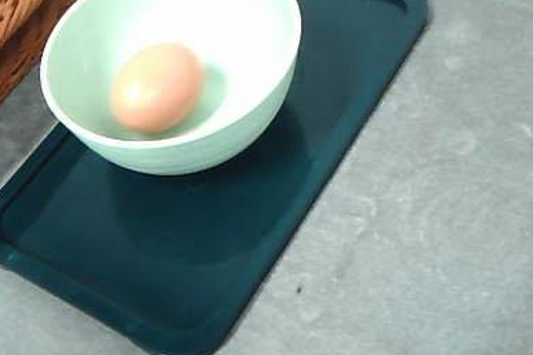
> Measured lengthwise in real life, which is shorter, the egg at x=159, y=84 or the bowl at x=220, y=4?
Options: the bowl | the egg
the egg
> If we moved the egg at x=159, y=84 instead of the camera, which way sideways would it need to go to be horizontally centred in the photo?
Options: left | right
right
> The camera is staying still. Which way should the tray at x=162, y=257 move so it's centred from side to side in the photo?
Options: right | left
right
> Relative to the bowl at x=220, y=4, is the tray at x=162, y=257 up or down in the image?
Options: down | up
down
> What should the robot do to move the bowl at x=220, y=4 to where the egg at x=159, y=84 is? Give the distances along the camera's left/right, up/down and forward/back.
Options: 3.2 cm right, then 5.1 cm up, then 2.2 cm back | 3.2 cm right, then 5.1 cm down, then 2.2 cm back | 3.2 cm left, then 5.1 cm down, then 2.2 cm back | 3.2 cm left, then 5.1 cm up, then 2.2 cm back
3.2 cm left, then 5.1 cm down, then 2.2 cm back
